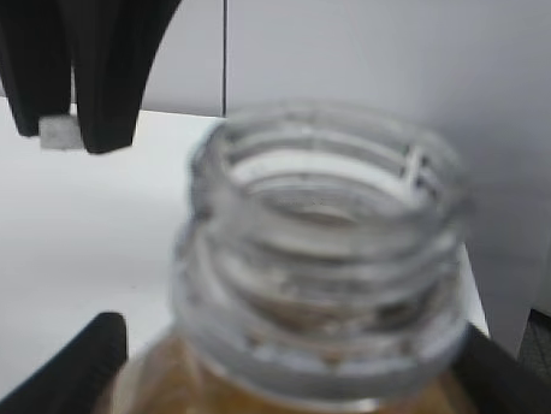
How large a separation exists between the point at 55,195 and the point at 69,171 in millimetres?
41

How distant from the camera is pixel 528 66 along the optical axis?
0.55 metres

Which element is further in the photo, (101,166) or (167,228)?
(101,166)

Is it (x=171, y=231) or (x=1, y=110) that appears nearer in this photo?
(x=171, y=231)

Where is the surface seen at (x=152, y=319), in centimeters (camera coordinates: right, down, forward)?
(-6.9, 6.3, 33.2)

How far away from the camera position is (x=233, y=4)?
57.4 cm

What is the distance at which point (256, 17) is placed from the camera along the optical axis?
576 millimetres

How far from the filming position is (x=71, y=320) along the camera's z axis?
0.33 metres

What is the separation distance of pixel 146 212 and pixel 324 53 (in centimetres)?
25.9

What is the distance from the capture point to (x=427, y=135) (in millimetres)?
603

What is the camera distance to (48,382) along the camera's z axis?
92mm

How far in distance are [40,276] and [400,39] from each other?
38.9cm

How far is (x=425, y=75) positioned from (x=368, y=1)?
9.0 centimetres

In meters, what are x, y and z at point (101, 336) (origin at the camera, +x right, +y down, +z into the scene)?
(-0.031, 0.023, 0.106)

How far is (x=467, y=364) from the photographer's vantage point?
0.10 meters

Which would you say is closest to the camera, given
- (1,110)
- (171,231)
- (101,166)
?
(171,231)

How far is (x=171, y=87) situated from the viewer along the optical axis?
626mm

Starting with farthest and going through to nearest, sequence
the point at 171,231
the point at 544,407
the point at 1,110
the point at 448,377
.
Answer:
1. the point at 1,110
2. the point at 171,231
3. the point at 448,377
4. the point at 544,407

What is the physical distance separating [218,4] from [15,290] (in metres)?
0.35

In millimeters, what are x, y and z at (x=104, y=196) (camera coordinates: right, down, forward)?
(-132, -8, 453)

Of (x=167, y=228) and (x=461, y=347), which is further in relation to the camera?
(x=167, y=228)

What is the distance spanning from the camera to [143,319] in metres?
0.33

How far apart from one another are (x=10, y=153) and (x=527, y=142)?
486mm
